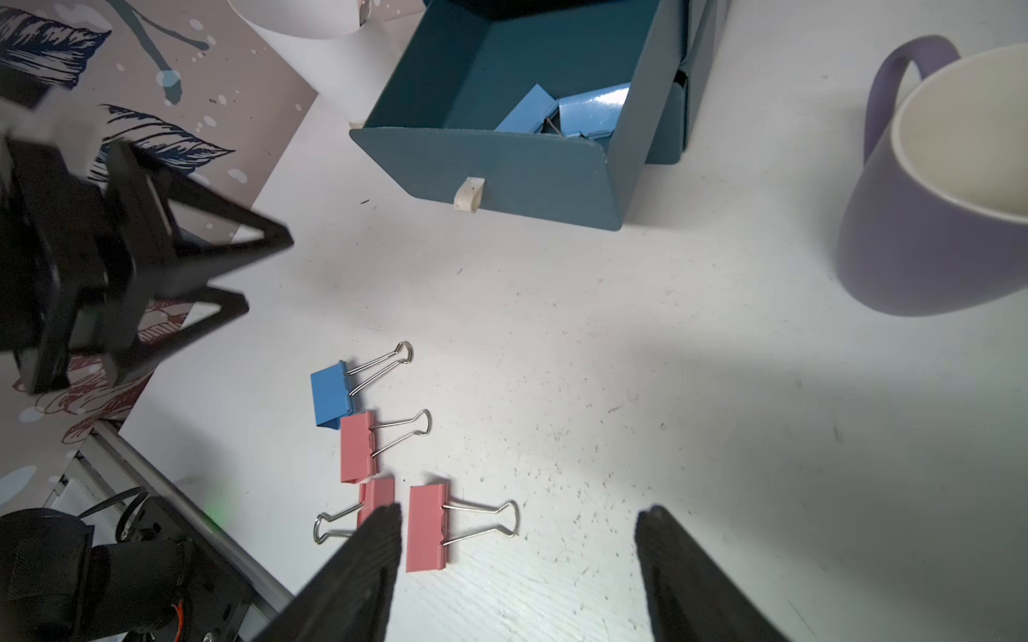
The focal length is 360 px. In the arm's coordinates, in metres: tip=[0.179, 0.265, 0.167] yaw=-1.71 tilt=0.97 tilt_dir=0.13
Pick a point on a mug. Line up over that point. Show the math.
Mug: at (933, 235)
Spot straight below the gripper: (608, 514)
Gap right in the picture ~ 0.156 m
Gap up in the picture ~ 0.099 m
Picture right, in the arm's axes = (cos(yaw), sin(yaw)) = (cos(-1.71), sin(-1.71)) = (-0.139, -0.990)
Picture up, in the arm's axes = (-sin(yaw), cos(yaw)) = (0.990, -0.139)
Move = gap right * picture right + gap up * picture up = 0.156 * (-0.139, -0.990) + 0.099 * (0.990, -0.139) = (0.076, -0.168) m
Target = tip + move = (0.179, 0.265) + (0.076, -0.168) = (0.255, 0.097) m
Distance to move = sqrt(0.076**2 + (-0.168)**2) = 0.184 m
Lined up to begin with (within 0.02 m)? 0.184 >= 0.02, so no
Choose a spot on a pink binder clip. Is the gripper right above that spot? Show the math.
Pink binder clip: at (430, 504)
Spot straight below the gripper: (608, 514)
Gap right in the picture ~ -0.126 m
Gap up in the picture ~ 0.004 m
Picture right, in the arm's axes = (cos(yaw), sin(yaw)) = (cos(-1.71), sin(-1.71)) = (-0.139, -0.990)
Picture up, in the arm's axes = (-sin(yaw), cos(yaw)) = (0.990, -0.139)
Move = gap right * picture right + gap up * picture up = -0.126 * (-0.139, -0.990) + 0.004 * (0.990, -0.139) = (0.021, 0.124) m
Target = tip + move = (0.179, 0.265) + (0.021, 0.124) = (0.200, 0.389) m
Distance to move = sqrt(0.021**2 + 0.124**2) = 0.126 m
Lined up (within 0.02 m)? 0.126 >= 0.02, so no
